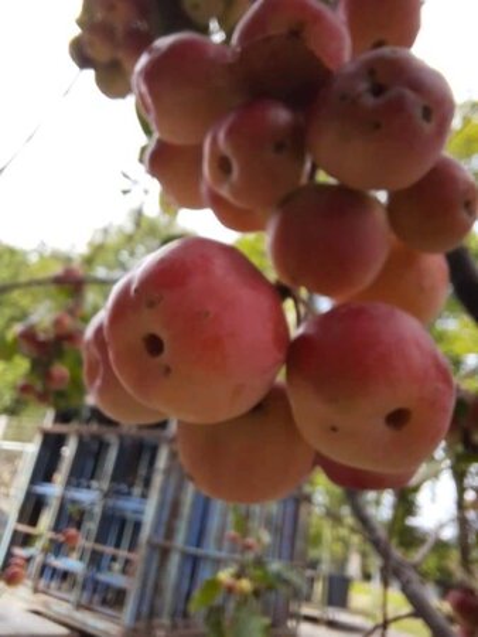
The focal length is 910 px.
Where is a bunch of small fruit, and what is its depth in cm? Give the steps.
Position in the image: (51, 341)
Edge pixels: (33, 399), (75, 266)
Size in pixels = √((75 - 33)² + (399 - 266)²) = 139 px
Physical size ≈ 14.0 cm
Distance = focal length · physical size / size in pixels = 910 · 14.0 / 139 = 91.7 cm
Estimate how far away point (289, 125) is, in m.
0.373
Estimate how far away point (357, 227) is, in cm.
37.2
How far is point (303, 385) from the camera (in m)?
0.354
